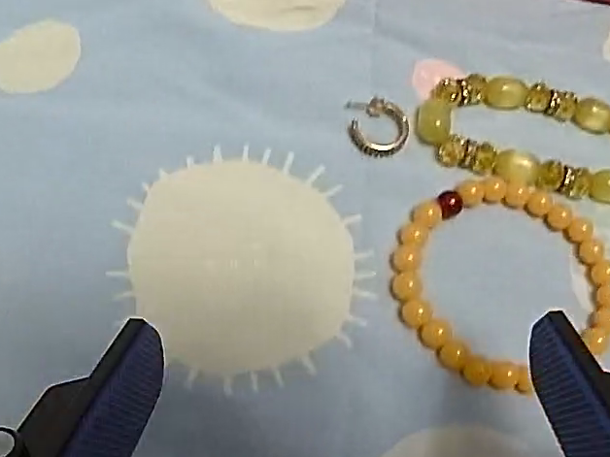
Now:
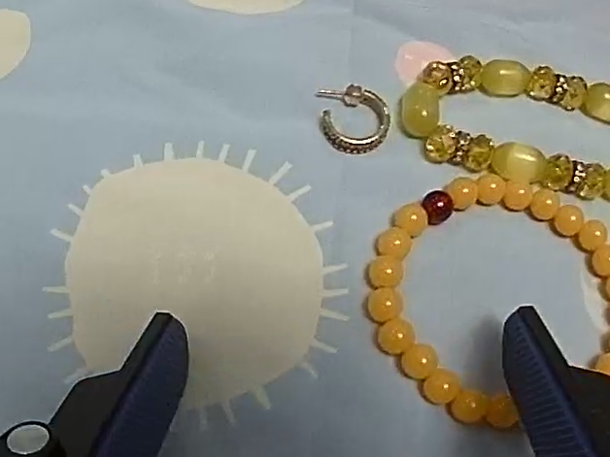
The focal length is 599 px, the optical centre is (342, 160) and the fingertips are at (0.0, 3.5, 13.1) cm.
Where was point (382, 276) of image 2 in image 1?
[404, 261]
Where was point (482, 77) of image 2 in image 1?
[487, 92]
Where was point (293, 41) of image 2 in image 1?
[322, 57]
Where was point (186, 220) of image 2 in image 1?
[235, 214]
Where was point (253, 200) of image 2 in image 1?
[292, 197]
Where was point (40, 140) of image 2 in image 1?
[97, 142]
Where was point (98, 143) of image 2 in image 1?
[153, 146]
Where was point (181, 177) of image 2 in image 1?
[228, 176]
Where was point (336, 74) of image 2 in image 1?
[361, 87]
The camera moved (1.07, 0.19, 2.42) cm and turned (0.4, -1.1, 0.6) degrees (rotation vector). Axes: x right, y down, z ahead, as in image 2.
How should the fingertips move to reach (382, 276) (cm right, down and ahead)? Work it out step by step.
Same point in image 1: (404, 261)
Lens distortion: small
Corrected for the turn = (404, 261) rotated by (-0.4, 1.1, -0.6) degrees = (417, 265)
Shift in x = 417 − 382 = 35 px
Pixels from centre = 417 − 342 = 75 px
Depth = (focal length × move right − pixels from centre × move ahead) / shift = (599 × 1.07 − 75 × 2.42) / 35 = (640.93 − 181.5) / 35 = 459.43 / 35 = 13.1 cm
Right of the camera = (x − centre x) × depth / focal length = (382 − 342) × 13.1 / 599 = 0.9 cm
Down from the camera = (y − centre y) × depth / focal length = (276 − 160) × 13.1 / 599 = 2.5 cm
From the fingertips = (right, down, depth) − fingertips = (0.9, 2.5, 13.1) − (0.0, 3.5, 13.1) = (0.9, -1.0, 0.0) cm
Between the fingers? yes
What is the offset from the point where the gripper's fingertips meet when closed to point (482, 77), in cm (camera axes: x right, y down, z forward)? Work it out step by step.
Same point in image 1: (487, 92)
Lens distortion: small
Corrected for the turn = (487, 92) rotated by (-0.4, 1.1, -0.6) degrees = (498, 94)
Shift in y = 94 − 77 = 17 px
Pixels from centre = 94 − 160 = -66 px
Depth = (focal length × move down − pixels from centre × move ahead) / shift = (599 × 0.19 − (-66) × 2.42) / 17 = (113.81 − (-159.72)) / 17 = 273.53 / 17 = 16.1 cm
Right of the camera ≈ 3.9 cm
Down from the camera ≈ -2.3 cm
From the fingertips = (right, down, depth) − fingertips = (3.9, -2.3, 16.1) − (0.0, 3.5, 13.1) = (3.9, -5.8, 3.0) cm
Between the fingers? no
